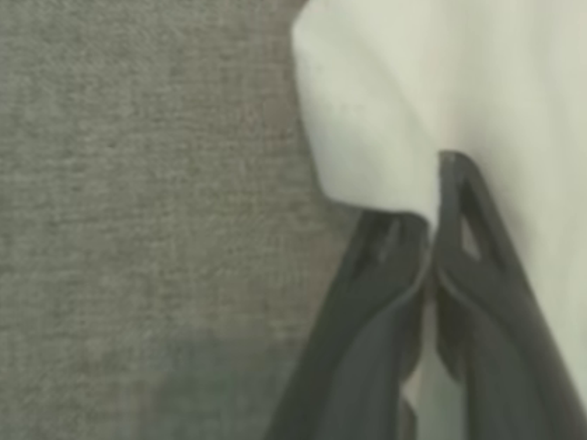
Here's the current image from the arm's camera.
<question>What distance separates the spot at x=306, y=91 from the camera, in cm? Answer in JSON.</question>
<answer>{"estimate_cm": 10.6}</answer>
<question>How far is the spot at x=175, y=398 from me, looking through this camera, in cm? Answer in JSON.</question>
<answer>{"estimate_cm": 10.6}</answer>
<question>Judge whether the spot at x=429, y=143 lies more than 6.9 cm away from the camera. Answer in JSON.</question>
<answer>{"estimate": true}</answer>
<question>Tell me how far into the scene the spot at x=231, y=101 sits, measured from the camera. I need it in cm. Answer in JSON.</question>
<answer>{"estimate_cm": 11.2}</answer>
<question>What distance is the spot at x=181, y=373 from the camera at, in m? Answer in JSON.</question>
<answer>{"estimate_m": 0.106}</answer>
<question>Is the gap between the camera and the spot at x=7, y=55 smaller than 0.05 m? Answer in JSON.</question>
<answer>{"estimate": false}</answer>
